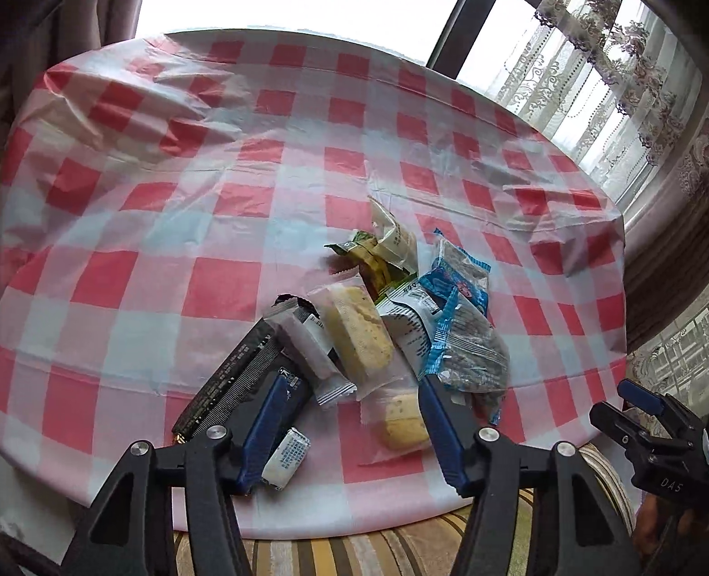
Tell me the distance from the viewpoint to pixel column 432, row 533. Say it as you would aloud. One hundred sixteen millimetres
Please give distance of pixel column 337, row 132 from pixel column 144, row 262. Say it as you would aloud. Three hundred sixteen millimetres
i need the depth for pixel column 557, row 193
Say it as you would aloud. Three hundred eighty-four millimetres
Distance from camera: which is greater, pixel column 337, row 132 or pixel column 541, row 124? Pixel column 541, row 124
